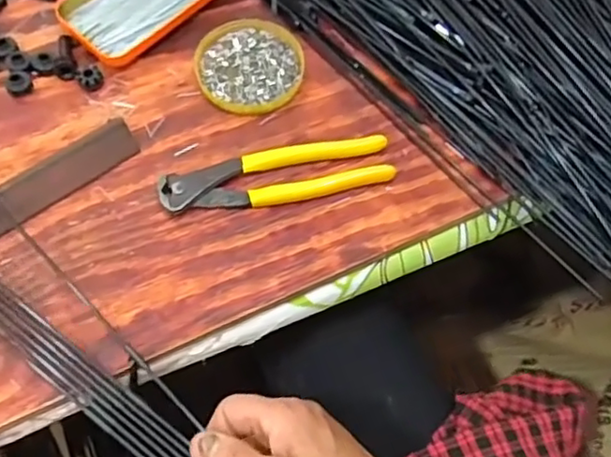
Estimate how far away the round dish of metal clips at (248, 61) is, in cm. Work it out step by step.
Opposite edges: (194, 66), (304, 66)
Real size across the view ≈ 8.6 cm
Size in pixels = 304 − 194 = 110 px
Focal length ≈ 630 px
Depth = focal length × real size ÷ size in pixels = 630 × 8.6 ÷ 110 = 49.3 cm
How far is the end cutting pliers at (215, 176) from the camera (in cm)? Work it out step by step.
Opposite edges: (159, 200), (388, 143)
Real size across the view ≈ 16.8 cm
Size in pixels = √((388 − 159)² + (200 − 143)²) = 236 px
Depth = focal length × real size ÷ size in pixels = 630 × 16.8 ÷ 236 = 44.8 cm
